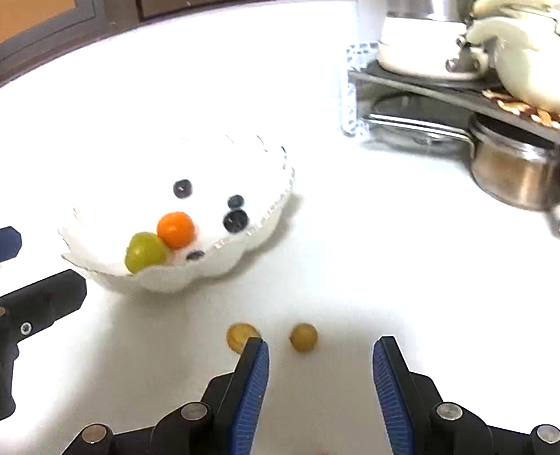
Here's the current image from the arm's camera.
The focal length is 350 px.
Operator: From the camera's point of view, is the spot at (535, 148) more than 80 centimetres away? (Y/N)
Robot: N
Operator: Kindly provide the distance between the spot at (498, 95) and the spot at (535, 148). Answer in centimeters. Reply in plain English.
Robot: roughly 9.0 centimetres
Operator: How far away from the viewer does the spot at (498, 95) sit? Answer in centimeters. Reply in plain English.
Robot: Looks like 35.4 centimetres.
